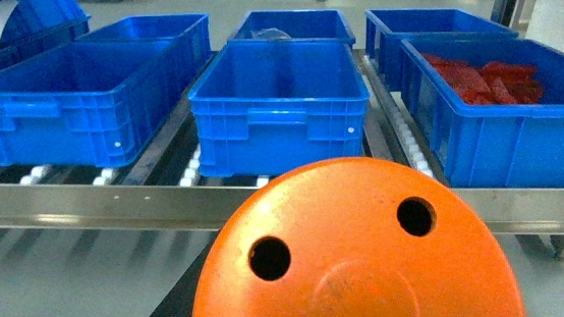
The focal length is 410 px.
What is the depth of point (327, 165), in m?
0.093
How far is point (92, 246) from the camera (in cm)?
109.5
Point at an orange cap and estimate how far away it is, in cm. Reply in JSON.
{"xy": [360, 273], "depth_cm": 7.3}
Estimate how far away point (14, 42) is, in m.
1.150
